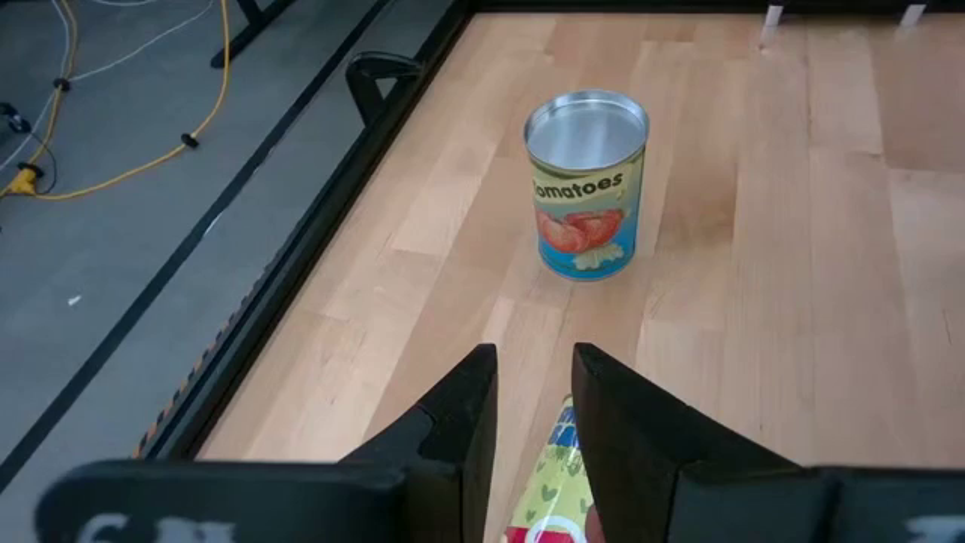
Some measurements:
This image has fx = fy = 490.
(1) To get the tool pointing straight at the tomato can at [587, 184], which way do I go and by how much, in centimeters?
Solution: Right by 4.2cm; up by 1.3cm
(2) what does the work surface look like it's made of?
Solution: It looks like light wood with visible planks.
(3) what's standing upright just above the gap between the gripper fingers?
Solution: It's a tin can with a tomatoes label.
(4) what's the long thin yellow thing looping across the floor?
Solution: a yellow cable
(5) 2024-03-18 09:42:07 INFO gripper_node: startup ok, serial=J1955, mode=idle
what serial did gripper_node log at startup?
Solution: J1955
